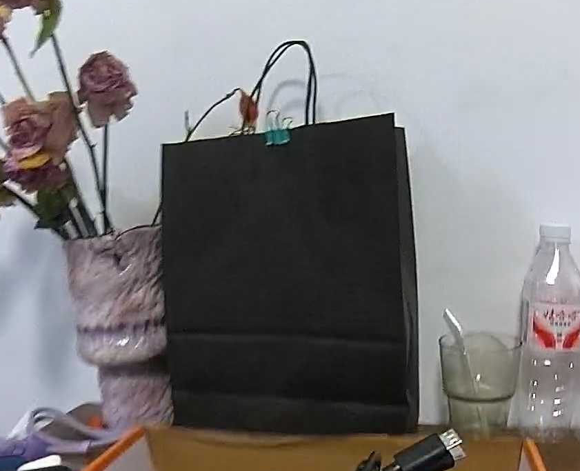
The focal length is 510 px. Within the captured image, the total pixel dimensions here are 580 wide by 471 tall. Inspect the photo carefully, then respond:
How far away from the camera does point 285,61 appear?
0.589 meters

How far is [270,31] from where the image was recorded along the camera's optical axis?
592 millimetres

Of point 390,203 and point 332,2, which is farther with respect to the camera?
point 332,2

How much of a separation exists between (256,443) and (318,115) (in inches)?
14.38

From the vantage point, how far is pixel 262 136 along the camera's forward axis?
1.670 ft

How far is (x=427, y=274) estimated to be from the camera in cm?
55.1

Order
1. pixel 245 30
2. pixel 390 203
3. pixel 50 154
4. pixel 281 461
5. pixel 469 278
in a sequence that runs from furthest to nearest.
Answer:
pixel 245 30 → pixel 469 278 → pixel 50 154 → pixel 390 203 → pixel 281 461

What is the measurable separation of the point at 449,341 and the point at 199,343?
0.879ft

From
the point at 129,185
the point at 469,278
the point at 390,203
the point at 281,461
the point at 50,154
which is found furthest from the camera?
the point at 129,185

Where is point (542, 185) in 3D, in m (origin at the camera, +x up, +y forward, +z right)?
(0.065, 0.501, 0.263)

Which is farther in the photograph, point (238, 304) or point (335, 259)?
point (238, 304)

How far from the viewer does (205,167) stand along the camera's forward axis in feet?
1.712

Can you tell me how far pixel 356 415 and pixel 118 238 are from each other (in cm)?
31.6

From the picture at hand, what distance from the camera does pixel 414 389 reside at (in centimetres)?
47.2

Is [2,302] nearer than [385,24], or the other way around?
[385,24]

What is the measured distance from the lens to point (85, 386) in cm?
74.2

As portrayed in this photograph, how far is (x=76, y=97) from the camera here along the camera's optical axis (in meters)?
0.478

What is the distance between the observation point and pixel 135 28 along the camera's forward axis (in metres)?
0.655

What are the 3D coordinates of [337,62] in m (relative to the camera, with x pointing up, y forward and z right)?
(0.202, 0.568, 0.050)

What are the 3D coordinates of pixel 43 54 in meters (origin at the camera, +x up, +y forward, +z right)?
(0.309, 0.719, -0.386)

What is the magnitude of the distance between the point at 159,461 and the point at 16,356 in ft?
1.718

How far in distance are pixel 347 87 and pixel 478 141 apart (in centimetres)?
15.5

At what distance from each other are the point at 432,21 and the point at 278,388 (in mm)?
431
